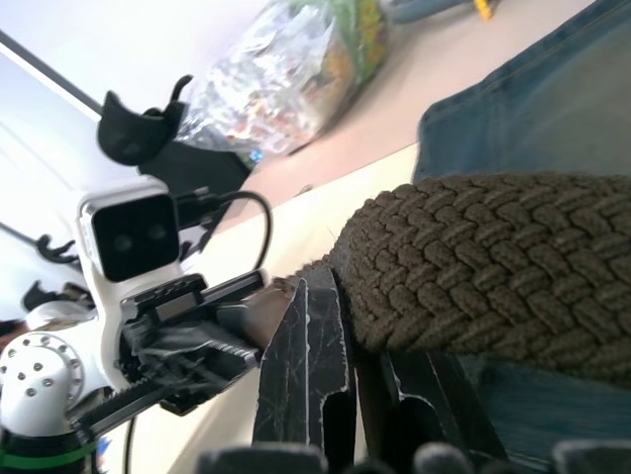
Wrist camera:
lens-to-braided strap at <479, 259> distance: 6.1 cm
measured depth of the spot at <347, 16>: 49.9 cm
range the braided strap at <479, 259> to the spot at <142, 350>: 15.6 cm
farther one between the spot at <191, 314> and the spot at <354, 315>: The spot at <191, 314>
